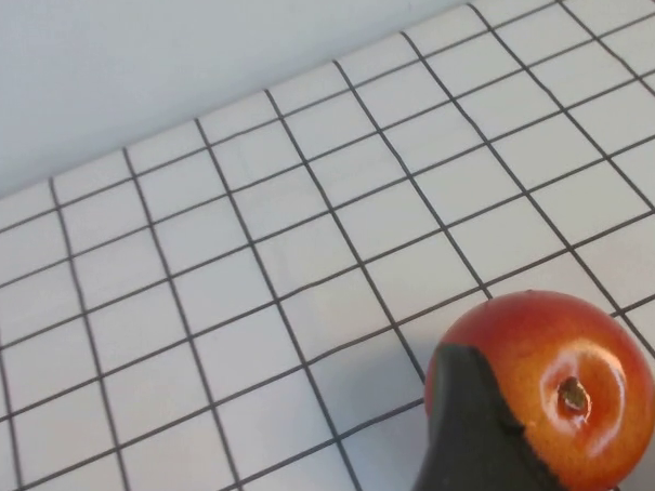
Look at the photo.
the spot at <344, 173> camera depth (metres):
0.376
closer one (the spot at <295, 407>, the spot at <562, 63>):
spot at <295, 407>
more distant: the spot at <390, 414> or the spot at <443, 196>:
spot at <443, 196>
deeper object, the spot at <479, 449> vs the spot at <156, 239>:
spot at <156, 239>
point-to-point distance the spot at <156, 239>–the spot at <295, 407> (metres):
0.134
